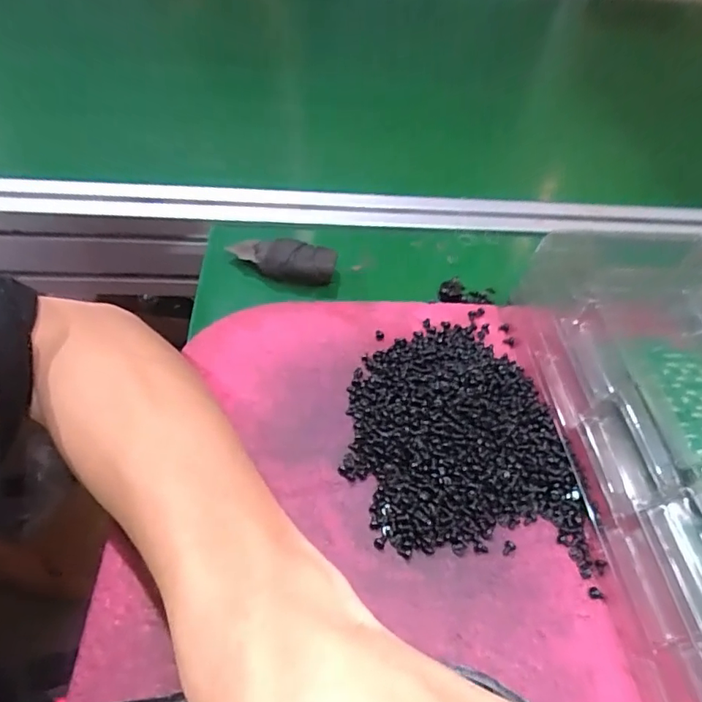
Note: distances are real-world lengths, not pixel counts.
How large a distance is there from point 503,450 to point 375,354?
0.089 meters

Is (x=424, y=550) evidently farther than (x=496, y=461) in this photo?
No

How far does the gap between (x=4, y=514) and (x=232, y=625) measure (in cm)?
78.7

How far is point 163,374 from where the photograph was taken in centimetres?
23.4

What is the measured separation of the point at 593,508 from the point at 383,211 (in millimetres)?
265

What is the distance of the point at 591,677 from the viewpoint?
0.695 ft

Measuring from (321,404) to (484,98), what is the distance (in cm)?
77.5

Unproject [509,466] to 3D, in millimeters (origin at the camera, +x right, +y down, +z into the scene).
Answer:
(80, 59, 264)

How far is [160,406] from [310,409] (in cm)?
8.7

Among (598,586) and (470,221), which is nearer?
(598,586)

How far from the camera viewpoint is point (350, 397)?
0.942 feet

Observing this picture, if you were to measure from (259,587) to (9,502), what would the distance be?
77.2 cm

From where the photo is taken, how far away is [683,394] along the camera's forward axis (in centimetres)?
26.4

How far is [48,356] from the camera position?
25.1cm

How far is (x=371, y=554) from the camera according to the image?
0.776 feet

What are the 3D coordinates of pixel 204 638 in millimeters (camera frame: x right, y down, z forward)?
(-38, 74, 136)

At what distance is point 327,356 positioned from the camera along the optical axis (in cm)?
30.3

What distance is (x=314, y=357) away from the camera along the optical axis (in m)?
0.301

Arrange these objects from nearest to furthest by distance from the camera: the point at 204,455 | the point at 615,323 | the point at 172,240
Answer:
the point at 204,455 < the point at 615,323 < the point at 172,240

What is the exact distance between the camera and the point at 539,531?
0.821ft

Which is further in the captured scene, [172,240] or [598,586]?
[172,240]

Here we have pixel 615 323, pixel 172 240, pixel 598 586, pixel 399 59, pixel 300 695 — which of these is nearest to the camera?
pixel 300 695

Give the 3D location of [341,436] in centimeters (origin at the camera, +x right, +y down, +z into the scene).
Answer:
(-0.5, 4.4, 27.1)
